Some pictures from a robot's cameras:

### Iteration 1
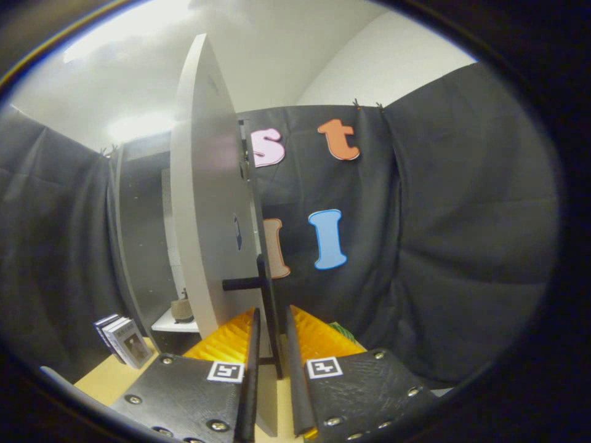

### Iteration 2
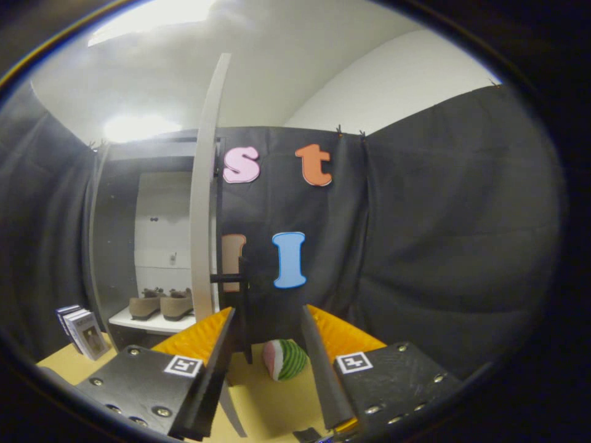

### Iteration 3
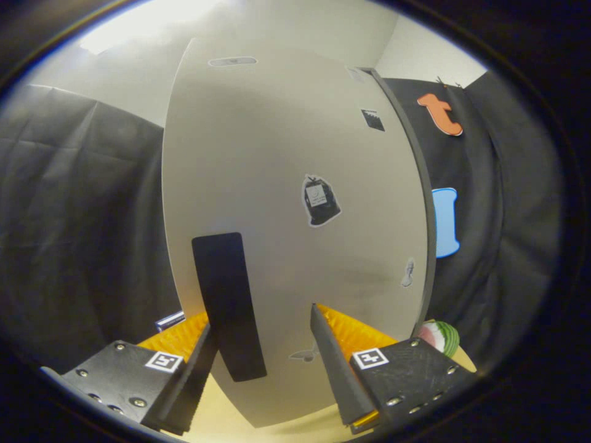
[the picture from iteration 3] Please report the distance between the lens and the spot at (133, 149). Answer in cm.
60.9
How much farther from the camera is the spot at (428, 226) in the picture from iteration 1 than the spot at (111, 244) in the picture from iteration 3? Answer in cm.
23.8
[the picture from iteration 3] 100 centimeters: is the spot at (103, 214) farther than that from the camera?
no
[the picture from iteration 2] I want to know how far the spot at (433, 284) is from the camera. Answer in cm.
59.2
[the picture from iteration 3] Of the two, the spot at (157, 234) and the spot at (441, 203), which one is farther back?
spot at (157, 234)
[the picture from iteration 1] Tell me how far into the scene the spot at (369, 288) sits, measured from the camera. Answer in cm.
88.7
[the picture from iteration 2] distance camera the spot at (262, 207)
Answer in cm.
93.5
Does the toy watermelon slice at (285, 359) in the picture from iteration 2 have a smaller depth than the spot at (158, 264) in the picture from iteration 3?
yes
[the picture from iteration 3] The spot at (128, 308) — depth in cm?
49.9
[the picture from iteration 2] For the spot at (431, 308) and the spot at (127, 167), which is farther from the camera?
spot at (431, 308)
